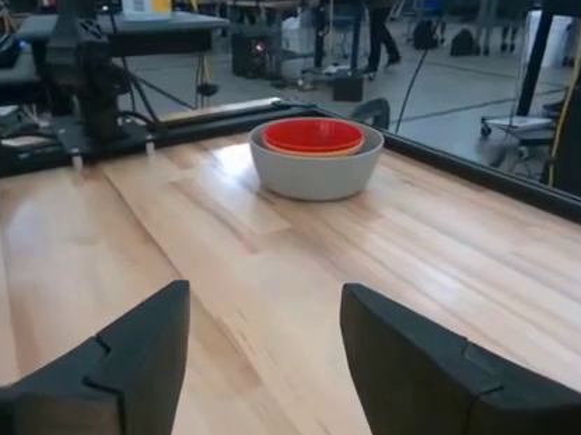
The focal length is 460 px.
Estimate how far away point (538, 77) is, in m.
3.501
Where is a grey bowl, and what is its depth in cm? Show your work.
Location: (318, 165)
Endpoints: (253, 160), (376, 162)
Size in the image = sqrt((376 - 253)^2 + (162 - 160)^2) = 123 px
Physical size: about 13.9 cm
Distance = focal length * physical size / size in the image = 460 * 13.9 / 123 = 52.0 cm
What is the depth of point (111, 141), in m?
0.663
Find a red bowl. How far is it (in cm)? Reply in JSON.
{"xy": [315, 134], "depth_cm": 59.3}
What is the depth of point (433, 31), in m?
5.372
